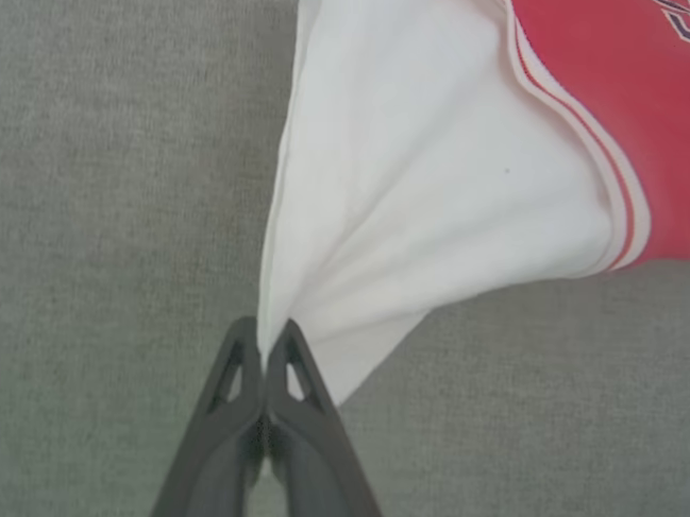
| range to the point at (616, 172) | 0.173 meters |
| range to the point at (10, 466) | 0.144 meters |
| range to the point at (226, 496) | 0.062 meters |
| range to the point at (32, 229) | 0.154 meters |
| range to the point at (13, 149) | 0.156 meters |
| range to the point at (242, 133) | 0.176 meters |
